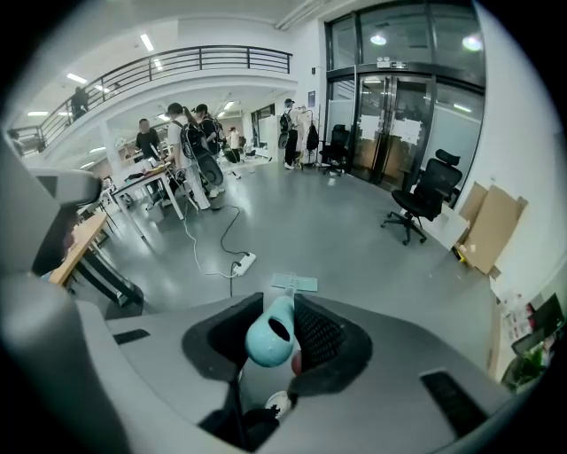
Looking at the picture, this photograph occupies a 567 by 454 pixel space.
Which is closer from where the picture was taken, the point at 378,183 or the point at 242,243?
the point at 242,243

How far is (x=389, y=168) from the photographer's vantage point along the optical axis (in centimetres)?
230.5

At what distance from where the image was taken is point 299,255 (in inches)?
48.78

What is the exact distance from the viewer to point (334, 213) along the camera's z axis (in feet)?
5.889

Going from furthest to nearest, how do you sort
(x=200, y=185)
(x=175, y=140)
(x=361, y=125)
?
(x=361, y=125)
(x=200, y=185)
(x=175, y=140)

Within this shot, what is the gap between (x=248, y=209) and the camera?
1.851m

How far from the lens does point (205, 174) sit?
5.247ft

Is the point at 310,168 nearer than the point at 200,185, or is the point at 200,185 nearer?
the point at 200,185

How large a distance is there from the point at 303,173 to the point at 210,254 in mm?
2703

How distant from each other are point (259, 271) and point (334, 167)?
3.225 meters

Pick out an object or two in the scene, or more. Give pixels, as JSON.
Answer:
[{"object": "teal handle cap", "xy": [271, 333]}]

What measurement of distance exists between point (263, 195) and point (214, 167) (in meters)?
0.876

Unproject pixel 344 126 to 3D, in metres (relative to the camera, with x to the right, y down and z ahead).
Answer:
(1.394, -2.331, 2.536)

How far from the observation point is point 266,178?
281.2cm

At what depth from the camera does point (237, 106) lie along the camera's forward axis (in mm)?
3883

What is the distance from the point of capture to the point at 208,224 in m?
1.591

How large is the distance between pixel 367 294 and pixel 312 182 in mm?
2266

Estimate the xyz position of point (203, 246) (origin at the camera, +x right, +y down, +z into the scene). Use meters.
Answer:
(-0.867, 0.220, 1.301)
